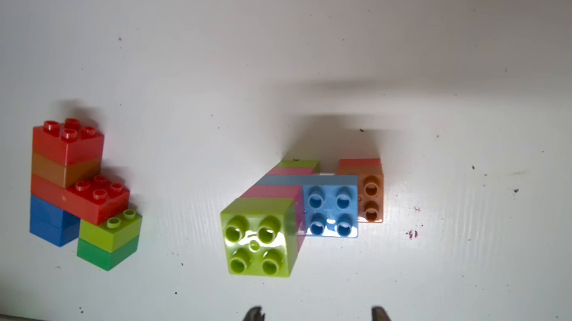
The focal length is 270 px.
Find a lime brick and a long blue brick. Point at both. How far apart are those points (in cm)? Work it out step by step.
Lime brick: at (117, 231), depth ≈ 23.0 cm
Long blue brick: at (44, 211), depth ≈ 23.1 cm
Offset across the image ≈ 6.5 cm
Depth offset = 23.1 - 23.0 = 0.1 cm
Distance = √(offset across the image² + depth offset²) = √(6.5² + 0.1²) = 6.5 cm
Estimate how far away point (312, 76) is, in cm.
19.8
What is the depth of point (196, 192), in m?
0.23
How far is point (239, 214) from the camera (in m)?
0.13
